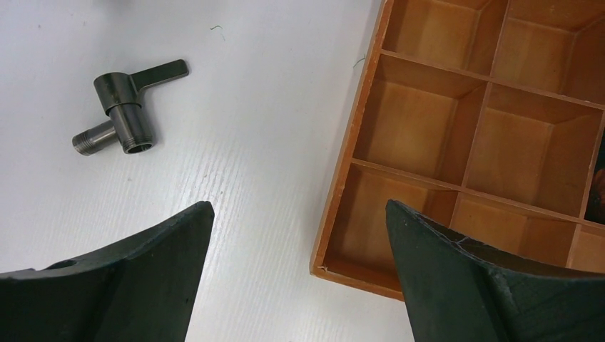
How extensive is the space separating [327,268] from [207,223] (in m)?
0.109

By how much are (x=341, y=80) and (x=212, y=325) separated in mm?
243

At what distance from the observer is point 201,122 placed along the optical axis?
277 millimetres

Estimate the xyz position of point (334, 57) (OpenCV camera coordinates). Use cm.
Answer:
(3.1, -10.4, 27.7)

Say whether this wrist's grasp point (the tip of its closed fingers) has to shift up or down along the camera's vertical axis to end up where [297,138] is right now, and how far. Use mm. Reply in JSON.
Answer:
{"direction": "up", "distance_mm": 46}

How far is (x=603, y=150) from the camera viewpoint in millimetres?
218

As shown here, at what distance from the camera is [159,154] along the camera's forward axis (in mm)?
277

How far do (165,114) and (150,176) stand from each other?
2.27 inches

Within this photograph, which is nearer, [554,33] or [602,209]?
[602,209]

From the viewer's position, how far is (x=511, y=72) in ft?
0.879

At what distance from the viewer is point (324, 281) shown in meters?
0.265

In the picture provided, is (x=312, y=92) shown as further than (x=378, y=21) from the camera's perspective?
Yes

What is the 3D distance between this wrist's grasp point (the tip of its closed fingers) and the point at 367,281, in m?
0.105

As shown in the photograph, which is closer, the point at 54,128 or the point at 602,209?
the point at 602,209

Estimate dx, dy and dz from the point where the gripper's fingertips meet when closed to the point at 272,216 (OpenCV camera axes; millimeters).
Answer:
(-24, 22, 121)

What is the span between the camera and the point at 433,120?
26.7cm

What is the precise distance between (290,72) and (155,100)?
12.5 cm

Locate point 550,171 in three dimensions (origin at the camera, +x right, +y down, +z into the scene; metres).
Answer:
(0.202, -0.001, 0.248)

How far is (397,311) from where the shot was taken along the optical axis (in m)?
0.262

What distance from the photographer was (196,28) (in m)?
0.283

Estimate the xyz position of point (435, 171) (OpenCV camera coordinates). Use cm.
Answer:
(11.5, -0.1, 26.3)

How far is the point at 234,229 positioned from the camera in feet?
0.888

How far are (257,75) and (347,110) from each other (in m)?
0.088

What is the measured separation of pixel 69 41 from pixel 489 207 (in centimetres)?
40.7

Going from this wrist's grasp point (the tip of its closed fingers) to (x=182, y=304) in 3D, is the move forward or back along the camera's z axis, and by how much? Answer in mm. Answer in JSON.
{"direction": "back", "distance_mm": 36}
